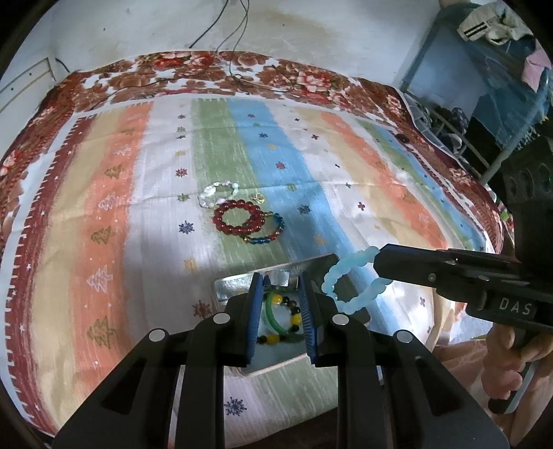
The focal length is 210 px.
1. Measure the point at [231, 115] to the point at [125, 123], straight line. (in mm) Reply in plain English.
About 283 millimeters, straight-line.
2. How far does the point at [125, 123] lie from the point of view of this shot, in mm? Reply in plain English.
375 millimeters.
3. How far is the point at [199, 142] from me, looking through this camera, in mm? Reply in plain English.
The point at [199, 142] sits about 394 millimeters away.
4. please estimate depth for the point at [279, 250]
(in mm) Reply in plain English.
300 millimeters from the camera.
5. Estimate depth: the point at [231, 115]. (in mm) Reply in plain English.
Roughly 492 millimeters from the viewpoint.
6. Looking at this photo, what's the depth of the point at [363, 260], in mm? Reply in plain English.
Estimated at 134 millimeters.
